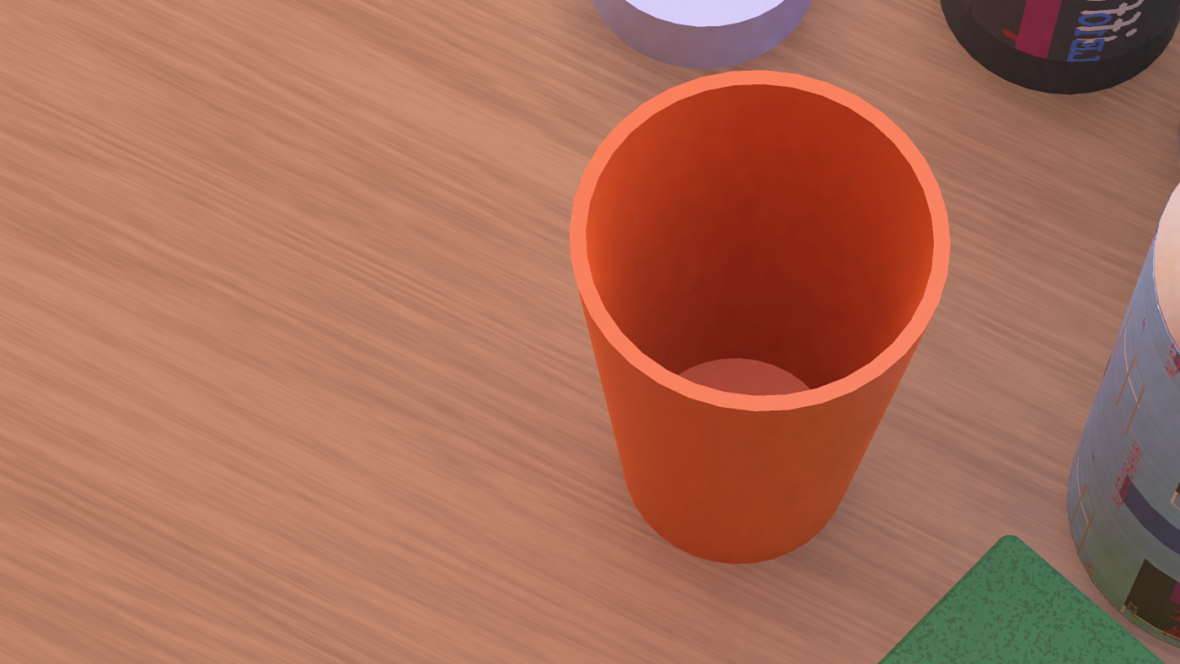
Tell me the distance from the camera to the surface at [989, 387]. Measure in cm. A rough figure will do. -> 68 cm
Let me know whether the cup at [755, 297] is farther from the camera than 27 cm. Yes or no? -> yes
Is the surface at [1176, 317] nearer the camera than the surface at [1095, 39] is? Yes or no? -> yes
